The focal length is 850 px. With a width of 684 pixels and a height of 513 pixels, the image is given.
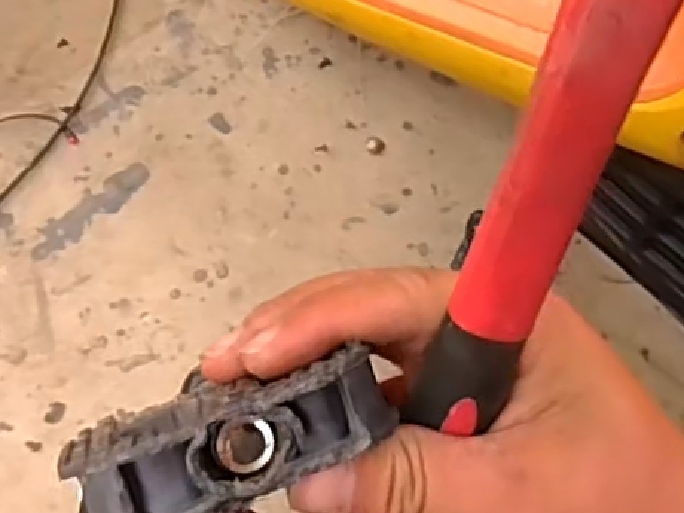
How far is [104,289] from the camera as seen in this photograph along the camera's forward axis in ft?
2.96

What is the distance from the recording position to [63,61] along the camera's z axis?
990mm

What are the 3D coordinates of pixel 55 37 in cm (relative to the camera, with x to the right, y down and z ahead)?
(-34.5, -26.5, 100.1)

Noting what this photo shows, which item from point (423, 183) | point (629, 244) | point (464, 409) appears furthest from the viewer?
point (423, 183)

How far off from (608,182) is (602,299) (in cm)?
15.6

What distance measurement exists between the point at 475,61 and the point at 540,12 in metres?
0.06

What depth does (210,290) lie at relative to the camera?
90.0cm

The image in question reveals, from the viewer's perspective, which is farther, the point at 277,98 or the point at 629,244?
the point at 277,98

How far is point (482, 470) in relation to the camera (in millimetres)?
218

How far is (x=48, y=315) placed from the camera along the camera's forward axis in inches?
35.06

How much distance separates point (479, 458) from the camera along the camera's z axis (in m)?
0.22

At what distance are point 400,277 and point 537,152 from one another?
0.06 m

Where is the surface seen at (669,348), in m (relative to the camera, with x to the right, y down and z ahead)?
(0.335, 0.091, 0.885)

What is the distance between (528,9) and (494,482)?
520 mm

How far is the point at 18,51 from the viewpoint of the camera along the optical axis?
99.8 cm

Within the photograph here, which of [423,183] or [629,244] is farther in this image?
[423,183]

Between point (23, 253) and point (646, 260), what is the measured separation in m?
0.64

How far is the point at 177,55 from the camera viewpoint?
0.99 meters

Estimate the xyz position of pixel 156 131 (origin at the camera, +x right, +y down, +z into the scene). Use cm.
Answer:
(-21.1, -14.4, 96.0)

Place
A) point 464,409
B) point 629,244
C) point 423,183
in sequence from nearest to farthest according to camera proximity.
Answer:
1. point 464,409
2. point 629,244
3. point 423,183

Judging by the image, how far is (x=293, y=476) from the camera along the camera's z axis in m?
0.20

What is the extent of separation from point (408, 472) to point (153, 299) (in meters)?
0.71
